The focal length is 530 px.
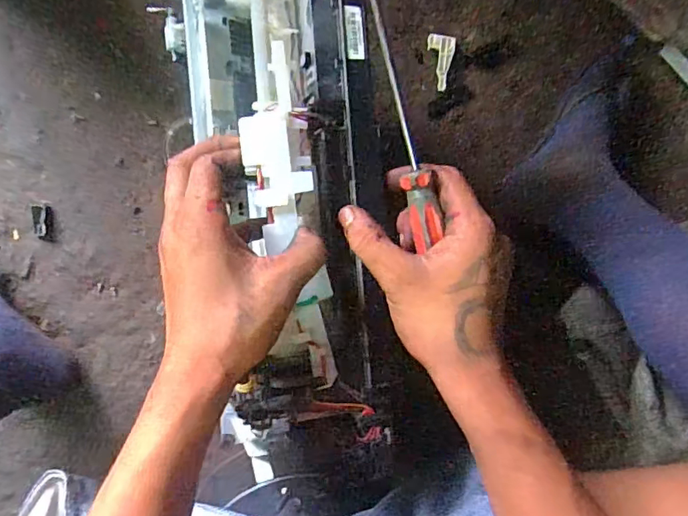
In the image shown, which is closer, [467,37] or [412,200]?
[412,200]

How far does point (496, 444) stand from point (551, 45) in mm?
598

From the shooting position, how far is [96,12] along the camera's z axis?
62.9 cm

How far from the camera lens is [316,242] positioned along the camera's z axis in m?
0.300

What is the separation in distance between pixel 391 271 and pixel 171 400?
0.139m

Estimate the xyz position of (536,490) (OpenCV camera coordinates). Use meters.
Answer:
(0.104, 0.126, 0.286)

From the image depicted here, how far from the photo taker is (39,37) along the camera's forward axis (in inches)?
24.25

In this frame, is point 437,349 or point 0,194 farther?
point 0,194

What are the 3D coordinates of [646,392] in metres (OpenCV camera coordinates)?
(0.325, 0.144, 0.567)

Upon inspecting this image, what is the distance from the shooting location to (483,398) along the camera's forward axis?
29.7 centimetres

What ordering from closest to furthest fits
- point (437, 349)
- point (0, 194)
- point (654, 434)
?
point (437, 349)
point (654, 434)
point (0, 194)

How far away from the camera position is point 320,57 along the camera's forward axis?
1.118ft

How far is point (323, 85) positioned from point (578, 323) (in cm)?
49.1

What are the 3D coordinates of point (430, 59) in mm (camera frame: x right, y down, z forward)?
(112, -257, 680)

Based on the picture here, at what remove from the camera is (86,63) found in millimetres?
627

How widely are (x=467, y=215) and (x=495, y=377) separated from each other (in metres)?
0.095

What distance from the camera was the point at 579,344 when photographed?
2.205ft

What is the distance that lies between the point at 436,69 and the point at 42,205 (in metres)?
0.511

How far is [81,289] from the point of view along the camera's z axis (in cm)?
62.7

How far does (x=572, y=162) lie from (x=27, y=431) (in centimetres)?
72.0

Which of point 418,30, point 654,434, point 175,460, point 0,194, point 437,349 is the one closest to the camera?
point 175,460

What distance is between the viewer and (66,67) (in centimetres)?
62.2
